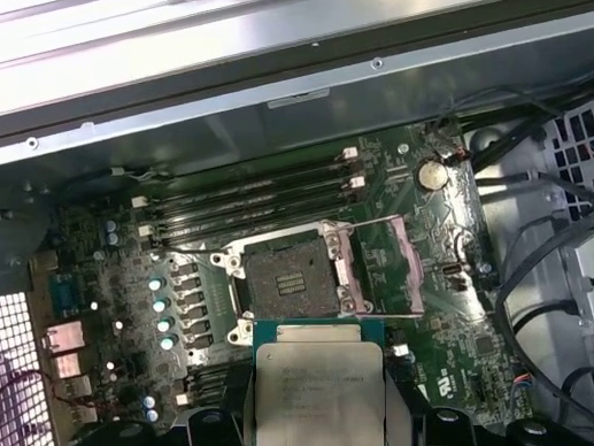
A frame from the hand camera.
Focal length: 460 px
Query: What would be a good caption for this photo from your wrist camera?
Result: A gripper holds a processor above an open socket on a green motherboard inside a metal computer case.
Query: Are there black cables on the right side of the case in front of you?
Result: Yes, several black cables run along the right side of the case.
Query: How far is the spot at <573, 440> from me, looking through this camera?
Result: 4.0 inches
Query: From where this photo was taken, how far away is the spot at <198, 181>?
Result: 12.7 inches
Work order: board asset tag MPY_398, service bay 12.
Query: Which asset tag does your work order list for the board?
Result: MPY_398
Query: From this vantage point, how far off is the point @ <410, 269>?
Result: 12.6 inches
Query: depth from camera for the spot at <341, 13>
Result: 13.9 inches
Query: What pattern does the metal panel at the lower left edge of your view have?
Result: A grid of small holes
